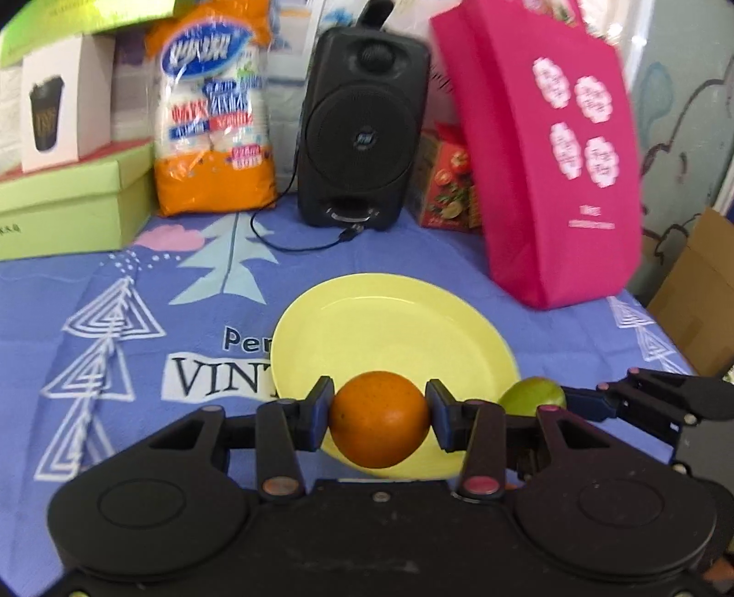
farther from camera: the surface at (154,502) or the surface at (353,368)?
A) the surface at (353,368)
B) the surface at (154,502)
A) the surface at (353,368)
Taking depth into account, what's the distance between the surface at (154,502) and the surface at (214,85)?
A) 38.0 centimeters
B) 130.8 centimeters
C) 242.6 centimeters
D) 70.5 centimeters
A) 38.0 centimeters
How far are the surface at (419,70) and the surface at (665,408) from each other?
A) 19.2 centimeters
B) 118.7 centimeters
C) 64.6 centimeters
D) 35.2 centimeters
D) 35.2 centimeters
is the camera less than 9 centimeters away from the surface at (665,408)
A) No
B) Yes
A) No
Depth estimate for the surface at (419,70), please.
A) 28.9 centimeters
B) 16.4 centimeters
A) 28.9 centimeters
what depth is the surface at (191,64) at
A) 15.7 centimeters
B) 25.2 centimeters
B) 25.2 centimeters
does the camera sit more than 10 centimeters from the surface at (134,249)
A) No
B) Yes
B) Yes
